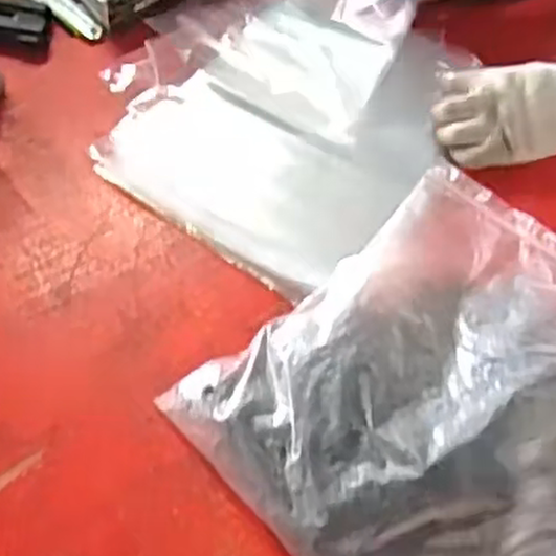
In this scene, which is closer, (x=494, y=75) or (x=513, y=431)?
(x=513, y=431)

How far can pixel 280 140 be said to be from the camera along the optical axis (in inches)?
32.08

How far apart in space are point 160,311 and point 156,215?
103 millimetres

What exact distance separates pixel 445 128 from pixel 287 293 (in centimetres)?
23.5

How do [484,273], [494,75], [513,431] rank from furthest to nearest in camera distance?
[494,75]
[484,273]
[513,431]

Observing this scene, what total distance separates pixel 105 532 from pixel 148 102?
44.2 centimetres

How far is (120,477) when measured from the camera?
63.5cm

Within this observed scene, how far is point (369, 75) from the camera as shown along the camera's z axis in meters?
0.841

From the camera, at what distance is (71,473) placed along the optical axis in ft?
2.088

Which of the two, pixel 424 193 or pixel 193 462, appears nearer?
pixel 193 462

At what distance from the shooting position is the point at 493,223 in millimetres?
736

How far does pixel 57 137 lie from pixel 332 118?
0.284m

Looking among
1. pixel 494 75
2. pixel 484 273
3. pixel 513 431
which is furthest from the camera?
pixel 494 75

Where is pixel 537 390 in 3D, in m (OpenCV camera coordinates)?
(0.189, 0.083, 0.601)

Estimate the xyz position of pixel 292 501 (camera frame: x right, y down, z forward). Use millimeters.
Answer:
(9, 166, 591)

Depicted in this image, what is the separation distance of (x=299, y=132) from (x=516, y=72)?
0.212m

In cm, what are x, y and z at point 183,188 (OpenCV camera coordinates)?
(-9.5, -8.8, 77.7)

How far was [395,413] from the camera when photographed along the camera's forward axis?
609 mm

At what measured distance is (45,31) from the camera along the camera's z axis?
84.6 centimetres

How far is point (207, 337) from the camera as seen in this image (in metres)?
0.710

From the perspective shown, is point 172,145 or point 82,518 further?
point 172,145

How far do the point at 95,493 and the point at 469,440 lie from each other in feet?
0.965

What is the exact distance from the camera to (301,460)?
23.40 inches
